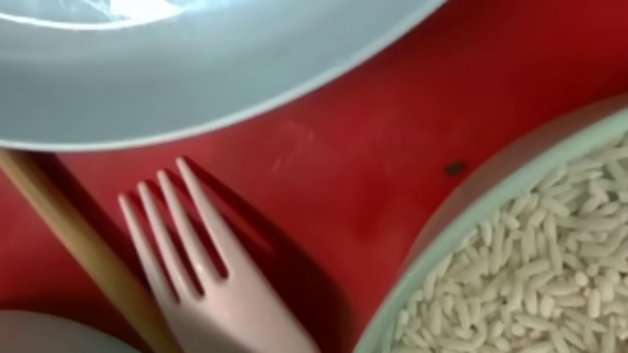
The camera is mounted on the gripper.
Please tell me the depth of the point at (613,116) as seen from the camera. Measure in inches.
3.4 inches
Give me the depth of the point at (180,269). Measure in inches.
4.6 inches
Q: distance between the point at (326,118) and the point at (613,116) in inches?
1.8 inches
depth from camera for the point at (326,118)
Measure in inches.
4.2 inches
